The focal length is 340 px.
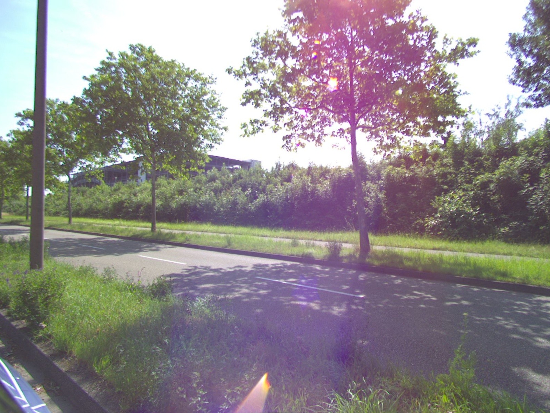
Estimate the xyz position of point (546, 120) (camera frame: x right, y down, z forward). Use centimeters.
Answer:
(1624, -502, 2018)

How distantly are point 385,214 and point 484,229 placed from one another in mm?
5857

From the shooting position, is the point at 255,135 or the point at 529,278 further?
the point at 255,135

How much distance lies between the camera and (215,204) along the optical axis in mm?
36177

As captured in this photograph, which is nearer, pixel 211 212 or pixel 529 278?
pixel 529 278

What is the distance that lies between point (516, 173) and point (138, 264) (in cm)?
2078

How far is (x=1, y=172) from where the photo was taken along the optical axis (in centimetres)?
4870

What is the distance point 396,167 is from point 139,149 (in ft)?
62.6

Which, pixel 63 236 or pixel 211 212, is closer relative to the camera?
pixel 63 236

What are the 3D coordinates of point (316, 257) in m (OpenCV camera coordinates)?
(1.35, 1.62, 11.12)

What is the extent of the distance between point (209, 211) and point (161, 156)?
12.8 meters

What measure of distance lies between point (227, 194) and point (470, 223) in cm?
2641

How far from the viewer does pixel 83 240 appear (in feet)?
63.3

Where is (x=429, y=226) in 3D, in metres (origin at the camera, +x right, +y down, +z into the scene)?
(9.41, 1.20, 20.68)

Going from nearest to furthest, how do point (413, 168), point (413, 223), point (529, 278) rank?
point (529, 278) < point (413, 223) < point (413, 168)

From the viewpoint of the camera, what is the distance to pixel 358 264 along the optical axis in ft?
32.6

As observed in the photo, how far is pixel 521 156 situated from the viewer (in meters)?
21.9

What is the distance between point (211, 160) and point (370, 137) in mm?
12423

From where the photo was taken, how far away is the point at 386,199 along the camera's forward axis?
80.9ft

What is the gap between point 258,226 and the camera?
98.7 ft

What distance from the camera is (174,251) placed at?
1454 cm

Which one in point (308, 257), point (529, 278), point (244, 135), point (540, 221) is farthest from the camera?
point (540, 221)

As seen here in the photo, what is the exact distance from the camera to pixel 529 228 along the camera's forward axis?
55.8 ft
